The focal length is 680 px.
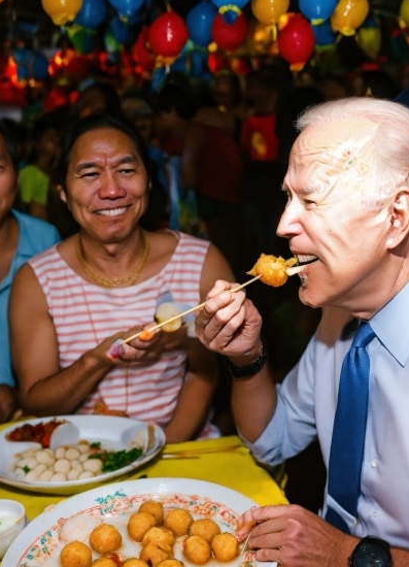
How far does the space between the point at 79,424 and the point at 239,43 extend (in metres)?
3.33

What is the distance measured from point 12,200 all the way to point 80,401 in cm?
115

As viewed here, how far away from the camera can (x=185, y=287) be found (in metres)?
3.15

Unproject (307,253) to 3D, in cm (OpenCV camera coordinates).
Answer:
(29, -8, 189)

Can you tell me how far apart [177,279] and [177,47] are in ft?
7.39

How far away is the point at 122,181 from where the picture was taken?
304cm

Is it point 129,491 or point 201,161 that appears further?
point 201,161

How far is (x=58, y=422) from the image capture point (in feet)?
8.51

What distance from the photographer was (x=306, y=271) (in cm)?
192

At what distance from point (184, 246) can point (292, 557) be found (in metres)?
1.77

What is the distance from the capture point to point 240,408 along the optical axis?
2.36 metres

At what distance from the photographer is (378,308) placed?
6.56 ft

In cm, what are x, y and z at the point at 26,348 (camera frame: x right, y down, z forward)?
(-79, 29, 303)

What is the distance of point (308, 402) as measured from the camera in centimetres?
242

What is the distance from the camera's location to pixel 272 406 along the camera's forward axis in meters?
2.40

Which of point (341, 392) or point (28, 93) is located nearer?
point (341, 392)

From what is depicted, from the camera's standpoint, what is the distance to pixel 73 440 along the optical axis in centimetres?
255

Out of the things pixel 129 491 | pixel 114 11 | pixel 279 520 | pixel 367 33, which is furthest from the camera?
pixel 114 11

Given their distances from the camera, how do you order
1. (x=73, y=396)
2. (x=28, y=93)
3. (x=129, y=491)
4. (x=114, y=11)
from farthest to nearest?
(x=28, y=93), (x=114, y=11), (x=73, y=396), (x=129, y=491)

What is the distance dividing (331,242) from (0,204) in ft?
6.76

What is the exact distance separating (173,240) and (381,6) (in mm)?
5442

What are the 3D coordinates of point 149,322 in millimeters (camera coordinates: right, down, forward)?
(-247, 175, 3094)

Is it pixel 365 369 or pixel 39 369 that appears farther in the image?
pixel 39 369
